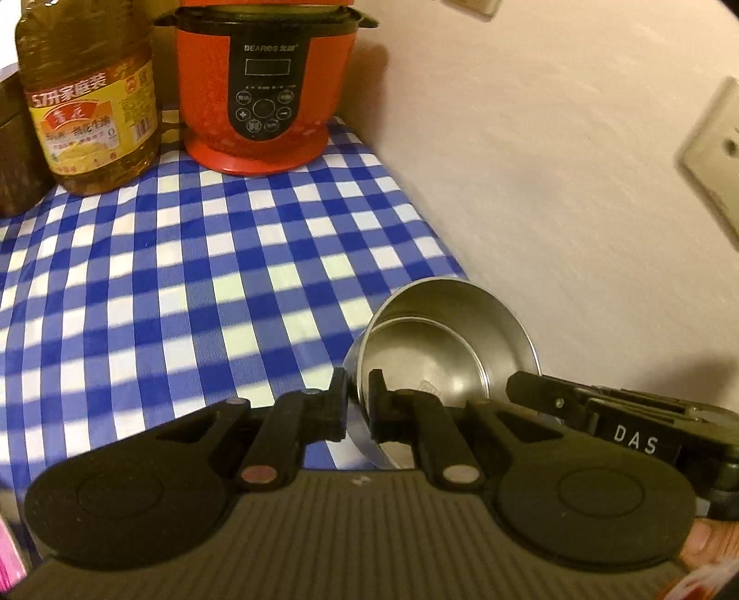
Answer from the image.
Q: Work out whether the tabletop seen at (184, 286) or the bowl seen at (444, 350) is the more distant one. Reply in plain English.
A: The tabletop, by depth.
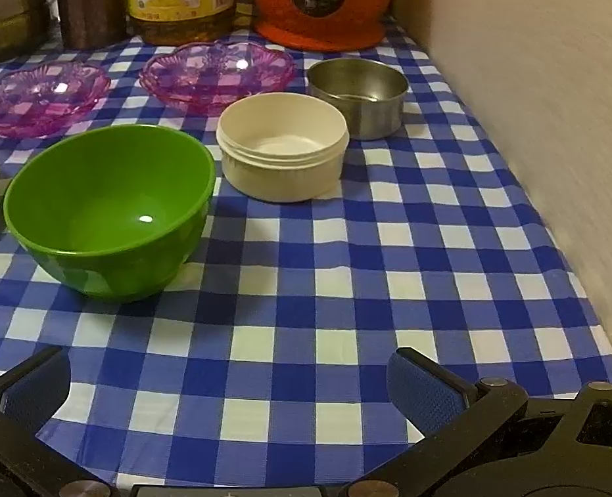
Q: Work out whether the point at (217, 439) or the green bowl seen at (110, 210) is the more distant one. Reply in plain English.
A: The green bowl seen at (110, 210), by depth.
